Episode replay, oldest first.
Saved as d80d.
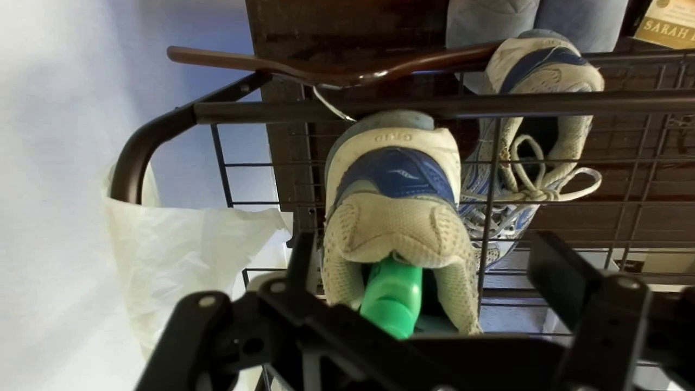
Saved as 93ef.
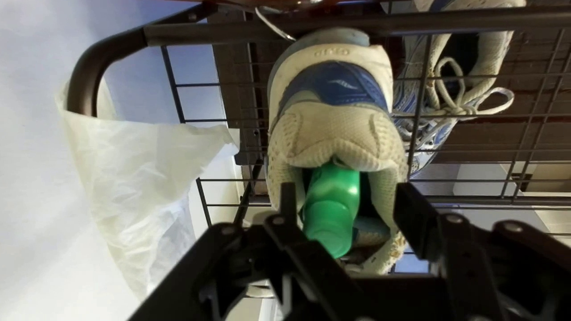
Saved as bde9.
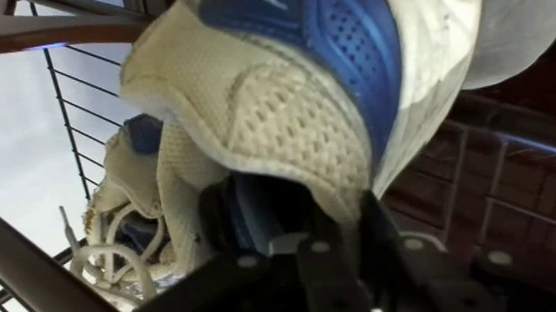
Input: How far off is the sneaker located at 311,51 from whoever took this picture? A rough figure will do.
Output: I'd say 143 mm.
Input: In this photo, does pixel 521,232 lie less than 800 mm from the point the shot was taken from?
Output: Yes
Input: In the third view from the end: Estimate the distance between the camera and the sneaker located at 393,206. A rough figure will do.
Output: Roughly 177 mm from the viewpoint.
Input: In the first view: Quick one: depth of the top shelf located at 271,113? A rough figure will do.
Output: The depth is 257 mm.
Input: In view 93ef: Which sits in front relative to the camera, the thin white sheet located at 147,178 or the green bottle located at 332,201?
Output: The nearer one is the green bottle.
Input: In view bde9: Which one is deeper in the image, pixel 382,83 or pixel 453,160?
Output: Pixel 453,160 is further.
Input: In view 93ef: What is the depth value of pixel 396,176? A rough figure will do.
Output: Approximately 180 mm.
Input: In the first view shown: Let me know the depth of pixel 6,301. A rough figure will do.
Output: Its depth is about 451 mm.
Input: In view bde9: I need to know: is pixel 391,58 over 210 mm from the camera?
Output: No
